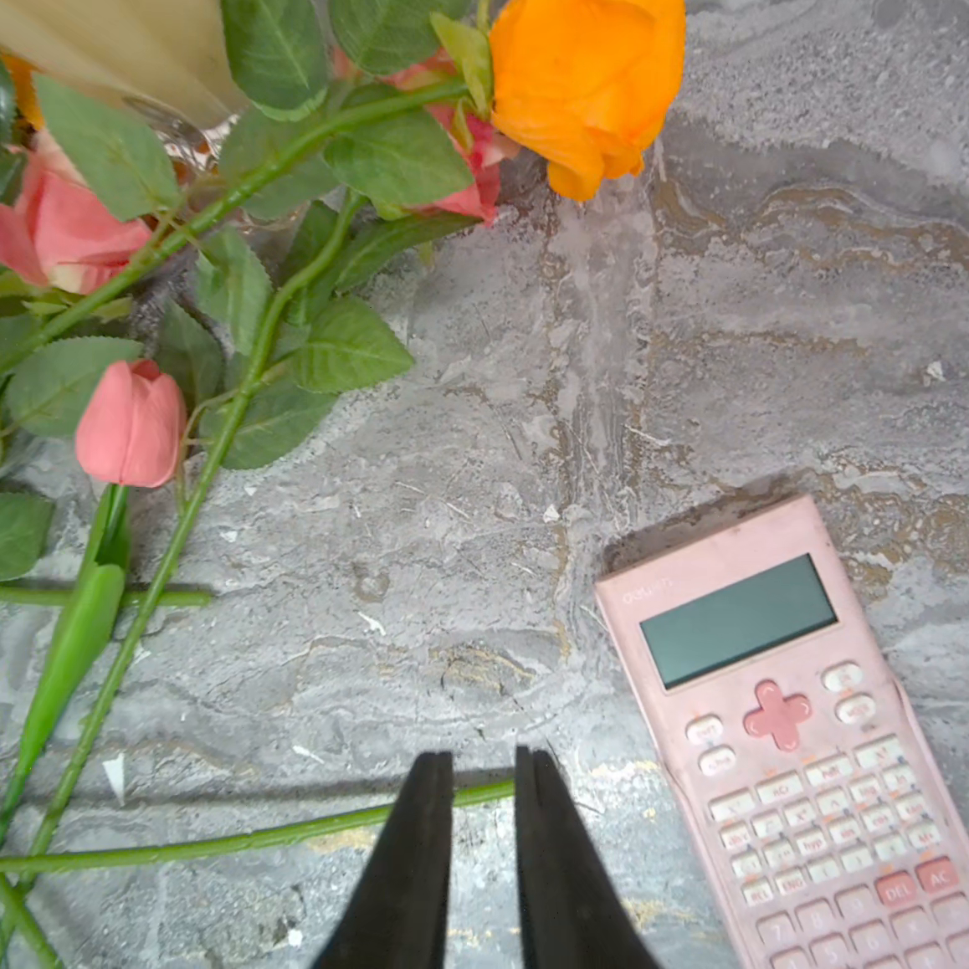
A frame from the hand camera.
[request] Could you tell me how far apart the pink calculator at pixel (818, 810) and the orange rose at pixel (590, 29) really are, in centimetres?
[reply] Somewhere around 23.7 cm.
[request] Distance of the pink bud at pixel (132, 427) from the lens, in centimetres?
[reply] Approximately 21.0 cm.
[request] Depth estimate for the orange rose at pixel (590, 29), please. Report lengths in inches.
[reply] 6.2 in, roughly.
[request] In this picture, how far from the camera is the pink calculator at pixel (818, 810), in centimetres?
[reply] 18.5 cm from the camera.
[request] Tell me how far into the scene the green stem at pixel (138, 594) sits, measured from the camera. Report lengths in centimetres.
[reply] That's 23.5 cm.
